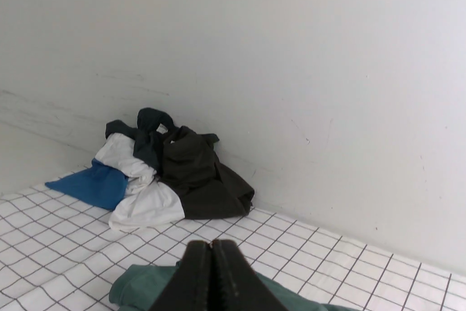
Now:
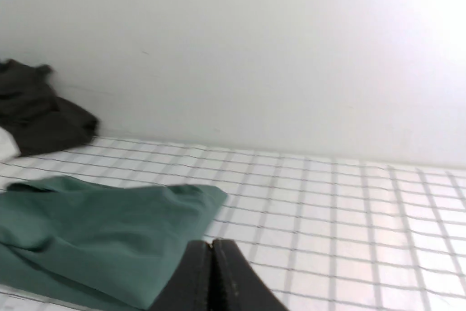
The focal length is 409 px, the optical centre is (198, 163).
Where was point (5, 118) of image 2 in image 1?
[176, 180]
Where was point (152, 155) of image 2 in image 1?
[306, 244]
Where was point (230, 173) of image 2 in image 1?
[390, 288]
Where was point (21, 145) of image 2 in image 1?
[187, 209]
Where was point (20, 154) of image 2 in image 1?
[186, 218]
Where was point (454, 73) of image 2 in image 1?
out of view
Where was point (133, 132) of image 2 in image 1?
[288, 210]
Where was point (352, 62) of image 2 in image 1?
out of view
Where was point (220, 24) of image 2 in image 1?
[404, 130]
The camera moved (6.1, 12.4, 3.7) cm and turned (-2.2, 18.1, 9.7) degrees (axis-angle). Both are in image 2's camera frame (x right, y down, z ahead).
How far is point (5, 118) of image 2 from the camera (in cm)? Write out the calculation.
In image 1: (176, 180)
Lens distortion: small
Corrected for the turn = (176, 180) rotated by (2.2, -18.1, -9.7) degrees = (42, 180)
Shift in y = 180 - 118 = 62 px
Pixels from centre = 180 - 163 = 17 px
Depth = (focal length · move down - pixels from centre · move ahead) / shift = (409 · 12.4 - 17 · 3.7) / 62 = (5071.6 - 62.9) / 62 = 5008.7 / 62 = 80.8 cm
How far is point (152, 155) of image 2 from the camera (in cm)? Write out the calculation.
In image 1: (306, 244)
Lens distortion: small
Corrected for the turn = (306, 244) rotated by (2.2, -18.1, -9.7) degrees = (185, 217)
Shift in y = 217 - 155 = 62 px
Pixels from centre = 217 - 163 = 54 px
Depth = (focal length · move down - pixels from centre · move ahead) / shift = (409 · 12.4 - 54 · 3.7) / 62 = (5071.6 - 199.8) / 62 = 4871.8 / 62 = 78.6 cm
